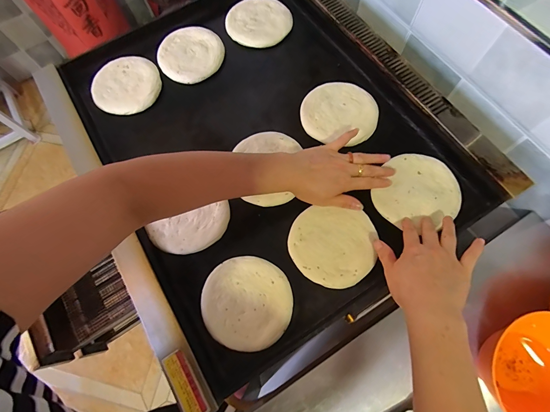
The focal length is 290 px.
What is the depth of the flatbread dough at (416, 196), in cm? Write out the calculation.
Endpoints: (370, 191), (461, 192)
True span: about 14.2 cm
Span in pixels = sqrt((461 - 370)^2 + (192 - 191)^2) = 91 px
Distance = focal length * true span / span in pixels = 290 * 14.2 / 91 = 45.3 cm
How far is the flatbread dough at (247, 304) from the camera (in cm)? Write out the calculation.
Endpoints: (247, 255), (247, 352)
True span: about 13.7 cm
Span in pixels = 352 - 255 = 97 px
Distance = focal length * true span / span in pixels = 290 * 13.7 / 97 = 41.0 cm
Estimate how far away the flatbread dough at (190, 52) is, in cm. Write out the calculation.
Endpoints: (156, 55), (225, 55)
True span: about 13.4 cm
Span in pixels = 225 - 156 = 69 px
Distance = focal length * true span / span in pixels = 290 * 13.4 / 69 = 56.3 cm
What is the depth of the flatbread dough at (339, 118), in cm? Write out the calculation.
Endpoints: (299, 114), (379, 114)
True span: about 13.8 cm
Span in pixels = 379 - 299 = 80 px
Distance = focal length * true span / span in pixels = 290 * 13.8 / 80 = 50.0 cm
